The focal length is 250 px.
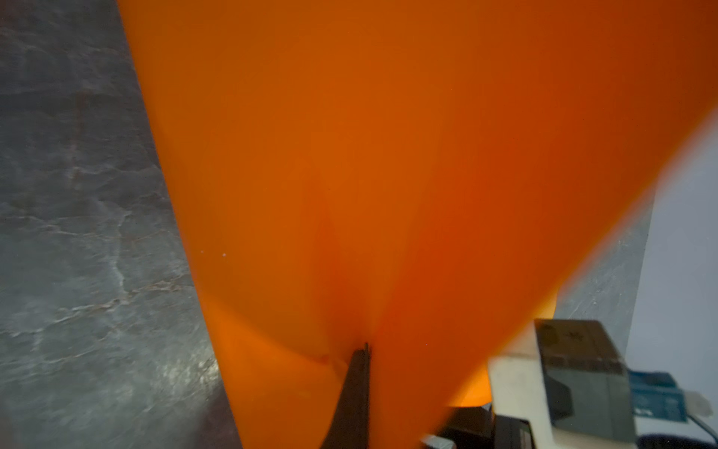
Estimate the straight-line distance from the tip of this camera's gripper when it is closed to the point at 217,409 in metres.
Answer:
0.123

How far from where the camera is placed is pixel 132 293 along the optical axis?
130 millimetres

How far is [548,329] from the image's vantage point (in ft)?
0.348

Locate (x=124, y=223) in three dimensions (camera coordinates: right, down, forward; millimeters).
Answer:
(-118, 1, 125)

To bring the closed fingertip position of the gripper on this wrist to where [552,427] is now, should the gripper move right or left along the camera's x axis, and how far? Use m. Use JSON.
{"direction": "right", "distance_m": 0.074}

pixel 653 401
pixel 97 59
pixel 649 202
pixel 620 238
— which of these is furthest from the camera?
pixel 649 202

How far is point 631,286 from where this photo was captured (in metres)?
0.470

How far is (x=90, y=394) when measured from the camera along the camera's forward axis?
0.418 ft

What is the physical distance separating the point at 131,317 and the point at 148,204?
0.056m

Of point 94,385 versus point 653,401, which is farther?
point 94,385

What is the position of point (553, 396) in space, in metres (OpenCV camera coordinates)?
(0.071, 0.061, 0.094)

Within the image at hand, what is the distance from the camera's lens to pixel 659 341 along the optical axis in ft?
1.618

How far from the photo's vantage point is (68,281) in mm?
118

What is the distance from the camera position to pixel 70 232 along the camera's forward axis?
116 millimetres

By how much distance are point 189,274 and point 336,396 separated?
0.377 ft

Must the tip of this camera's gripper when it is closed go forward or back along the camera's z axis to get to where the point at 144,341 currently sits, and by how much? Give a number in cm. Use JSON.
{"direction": "forward", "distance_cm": 4.1}

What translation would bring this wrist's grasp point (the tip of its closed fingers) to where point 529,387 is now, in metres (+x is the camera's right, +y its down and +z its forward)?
(0.065, 0.009, 0.003)

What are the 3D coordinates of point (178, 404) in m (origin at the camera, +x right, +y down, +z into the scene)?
(-0.107, 0.099, 0.146)

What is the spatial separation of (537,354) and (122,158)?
7.83 inches

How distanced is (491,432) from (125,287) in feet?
0.693

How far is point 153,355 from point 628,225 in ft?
2.075

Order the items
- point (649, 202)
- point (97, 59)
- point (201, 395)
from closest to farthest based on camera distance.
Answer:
1. point (97, 59)
2. point (201, 395)
3. point (649, 202)

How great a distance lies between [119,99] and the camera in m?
0.118

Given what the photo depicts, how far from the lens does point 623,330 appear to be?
0.477m

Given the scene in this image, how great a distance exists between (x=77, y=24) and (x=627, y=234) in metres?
0.665

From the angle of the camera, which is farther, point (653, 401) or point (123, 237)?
point (123, 237)
